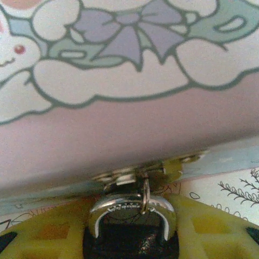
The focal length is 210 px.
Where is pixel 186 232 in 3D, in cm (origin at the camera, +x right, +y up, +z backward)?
(1.7, -3.1, -6.3)

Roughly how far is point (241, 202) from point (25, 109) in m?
0.097

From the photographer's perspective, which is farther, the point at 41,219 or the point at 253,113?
the point at 41,219

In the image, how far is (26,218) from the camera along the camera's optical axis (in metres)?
0.096

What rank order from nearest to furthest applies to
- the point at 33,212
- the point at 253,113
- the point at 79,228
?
the point at 253,113 → the point at 79,228 → the point at 33,212

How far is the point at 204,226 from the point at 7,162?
6.4 centimetres

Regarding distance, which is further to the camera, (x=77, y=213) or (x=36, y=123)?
(x=77, y=213)

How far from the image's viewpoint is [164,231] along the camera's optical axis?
6.9 centimetres

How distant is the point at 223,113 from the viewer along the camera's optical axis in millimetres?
40

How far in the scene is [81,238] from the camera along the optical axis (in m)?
0.064

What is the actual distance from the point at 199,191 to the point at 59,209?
0.062 m

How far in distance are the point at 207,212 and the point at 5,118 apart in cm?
7.0

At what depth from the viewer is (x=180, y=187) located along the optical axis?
0.324ft

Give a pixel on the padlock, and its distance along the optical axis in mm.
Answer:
[133,241], 73 mm

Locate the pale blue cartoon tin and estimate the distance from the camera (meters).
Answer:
(114, 134), 0.040 meters

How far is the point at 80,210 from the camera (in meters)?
0.078

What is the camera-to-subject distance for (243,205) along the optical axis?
0.310 feet

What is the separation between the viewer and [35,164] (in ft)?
0.130

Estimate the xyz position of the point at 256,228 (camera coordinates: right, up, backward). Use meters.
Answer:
(0.040, -0.031, -0.065)
